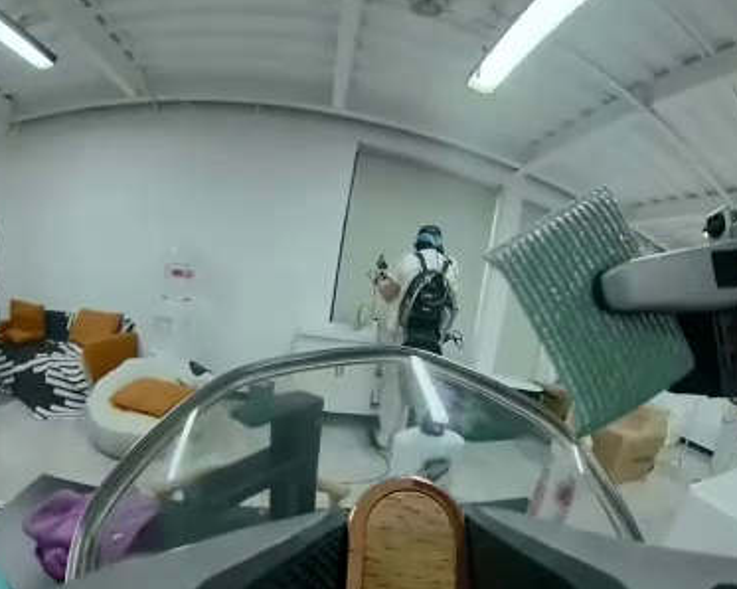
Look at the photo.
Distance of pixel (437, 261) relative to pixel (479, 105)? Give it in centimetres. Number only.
154
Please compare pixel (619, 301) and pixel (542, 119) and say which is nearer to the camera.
pixel (619, 301)
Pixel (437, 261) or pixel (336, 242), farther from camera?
pixel (336, 242)
